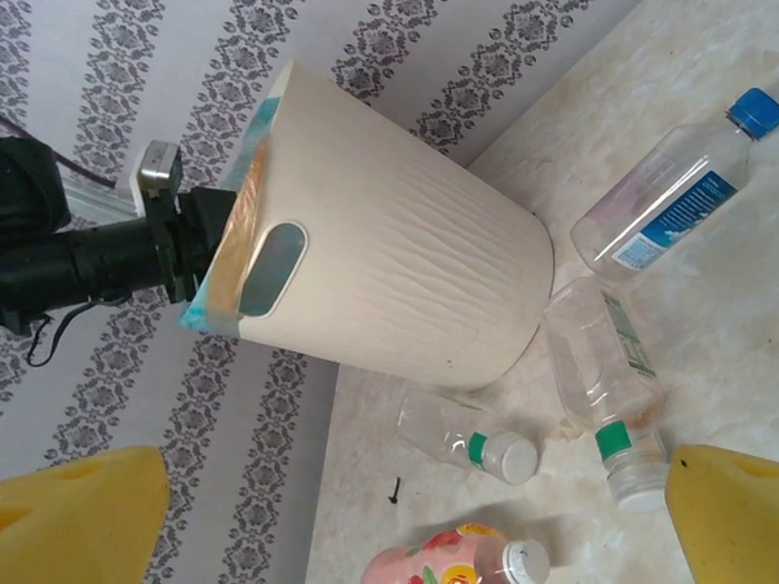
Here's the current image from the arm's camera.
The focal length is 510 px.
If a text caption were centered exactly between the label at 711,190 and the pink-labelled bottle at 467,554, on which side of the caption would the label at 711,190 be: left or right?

right

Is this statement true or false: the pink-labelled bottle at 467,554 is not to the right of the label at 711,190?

true

